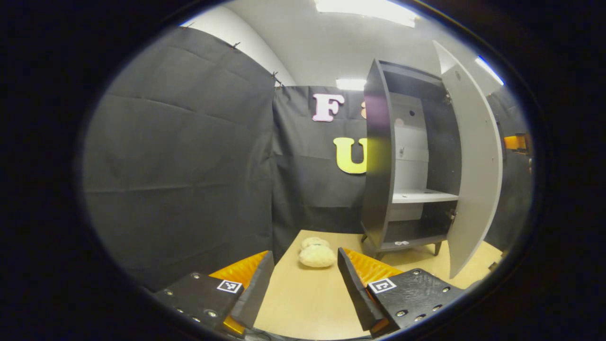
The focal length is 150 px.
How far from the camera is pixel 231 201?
0.759m

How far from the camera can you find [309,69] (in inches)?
104.12

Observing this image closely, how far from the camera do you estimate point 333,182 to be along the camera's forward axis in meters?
1.098

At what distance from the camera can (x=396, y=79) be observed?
48.0cm

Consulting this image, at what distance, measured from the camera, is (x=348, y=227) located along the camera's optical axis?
103.6 cm

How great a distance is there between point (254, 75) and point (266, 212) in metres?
1.257

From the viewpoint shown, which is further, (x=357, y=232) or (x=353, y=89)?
(x=353, y=89)

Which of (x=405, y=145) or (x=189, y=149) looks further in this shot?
(x=405, y=145)

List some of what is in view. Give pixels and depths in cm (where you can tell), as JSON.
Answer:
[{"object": "cabinet door", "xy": [476, 166]}, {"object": "dark cabinet", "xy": [378, 161], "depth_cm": 56.8}, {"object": "pale wooden tabletop", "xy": [303, 302]}, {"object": "cream plush toy", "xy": [316, 253], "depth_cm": 49.5}, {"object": "white shelf", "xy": [423, 196], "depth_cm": 43.8}]

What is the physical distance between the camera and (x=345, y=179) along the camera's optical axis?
1.089 meters

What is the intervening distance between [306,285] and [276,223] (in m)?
0.784

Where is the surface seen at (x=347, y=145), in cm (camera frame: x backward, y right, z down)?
(-118.6, 37.6, -24.7)

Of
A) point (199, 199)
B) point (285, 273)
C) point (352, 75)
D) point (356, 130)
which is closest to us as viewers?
point (285, 273)

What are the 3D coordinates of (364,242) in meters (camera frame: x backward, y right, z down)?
(-0.701, 0.347, 0.443)

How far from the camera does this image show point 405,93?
0.613 metres

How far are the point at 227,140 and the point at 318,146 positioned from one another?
702 millimetres

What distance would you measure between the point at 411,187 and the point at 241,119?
112.9 cm

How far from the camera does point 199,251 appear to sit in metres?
0.499
